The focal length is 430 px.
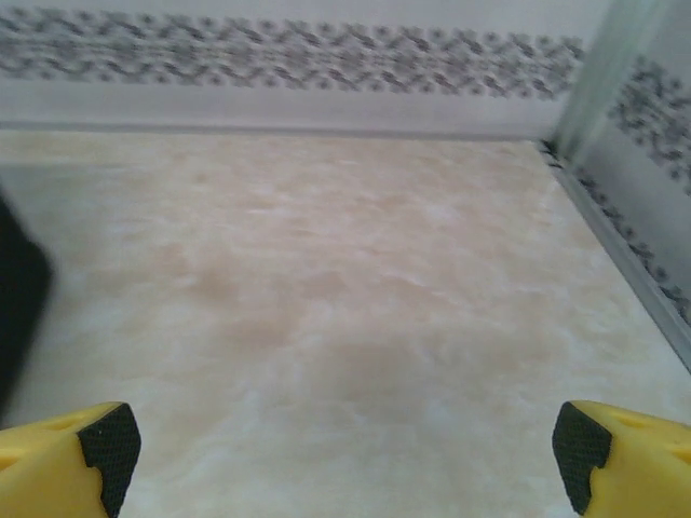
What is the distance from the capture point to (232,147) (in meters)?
0.451

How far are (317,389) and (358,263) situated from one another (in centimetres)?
11.4

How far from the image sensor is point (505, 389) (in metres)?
0.277

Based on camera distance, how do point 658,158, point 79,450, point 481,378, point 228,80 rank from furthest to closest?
1. point 228,80
2. point 658,158
3. point 481,378
4. point 79,450

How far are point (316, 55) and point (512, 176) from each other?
24.7 cm

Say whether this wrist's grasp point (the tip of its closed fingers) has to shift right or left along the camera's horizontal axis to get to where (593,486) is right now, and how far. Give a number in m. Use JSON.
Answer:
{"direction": "right", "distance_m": 0.047}

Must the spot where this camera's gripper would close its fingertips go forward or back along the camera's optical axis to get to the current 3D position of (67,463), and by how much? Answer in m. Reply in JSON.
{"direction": "back", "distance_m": 0.022}

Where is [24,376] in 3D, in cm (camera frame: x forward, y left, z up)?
(25.9, 19.9, -7.0)

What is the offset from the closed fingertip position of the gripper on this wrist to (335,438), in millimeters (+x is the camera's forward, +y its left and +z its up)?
(154, 7, -67)

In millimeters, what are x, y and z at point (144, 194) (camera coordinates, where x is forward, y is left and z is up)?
(387, 185, 63)

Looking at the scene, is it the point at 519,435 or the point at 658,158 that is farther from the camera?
the point at 658,158

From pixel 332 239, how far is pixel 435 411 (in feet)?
0.544

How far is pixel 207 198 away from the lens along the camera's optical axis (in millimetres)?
390

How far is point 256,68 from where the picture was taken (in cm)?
46.2

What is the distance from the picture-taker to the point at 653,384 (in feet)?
0.939

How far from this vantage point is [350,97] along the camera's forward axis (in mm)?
492

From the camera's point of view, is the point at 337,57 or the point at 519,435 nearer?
the point at 519,435

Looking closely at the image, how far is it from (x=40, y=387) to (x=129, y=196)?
0.615 feet

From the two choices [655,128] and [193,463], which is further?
[655,128]

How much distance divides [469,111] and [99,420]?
522 millimetres

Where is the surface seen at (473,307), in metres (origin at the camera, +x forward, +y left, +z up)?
(0.323, -0.097, -0.033)

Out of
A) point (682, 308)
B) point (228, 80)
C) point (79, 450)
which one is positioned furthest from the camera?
point (228, 80)

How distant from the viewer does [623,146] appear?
0.459m

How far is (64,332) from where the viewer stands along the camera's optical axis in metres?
0.282

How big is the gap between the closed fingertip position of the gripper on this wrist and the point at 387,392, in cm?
18.4

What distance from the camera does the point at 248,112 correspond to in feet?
1.626

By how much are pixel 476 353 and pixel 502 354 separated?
0.018 meters
